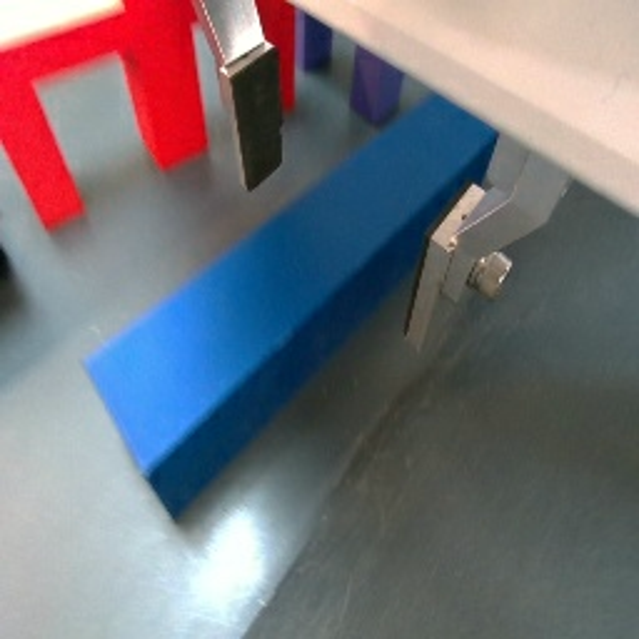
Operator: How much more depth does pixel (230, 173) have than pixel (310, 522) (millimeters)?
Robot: 81 mm.
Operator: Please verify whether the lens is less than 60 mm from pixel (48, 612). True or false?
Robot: False.
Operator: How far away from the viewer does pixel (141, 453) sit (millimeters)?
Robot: 112 mm.
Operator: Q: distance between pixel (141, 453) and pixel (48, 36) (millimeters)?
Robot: 135 mm.
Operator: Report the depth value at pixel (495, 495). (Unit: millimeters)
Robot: 103 mm.
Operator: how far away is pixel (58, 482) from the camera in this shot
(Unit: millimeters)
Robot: 143 mm.
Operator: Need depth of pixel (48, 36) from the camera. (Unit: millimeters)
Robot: 156 mm.
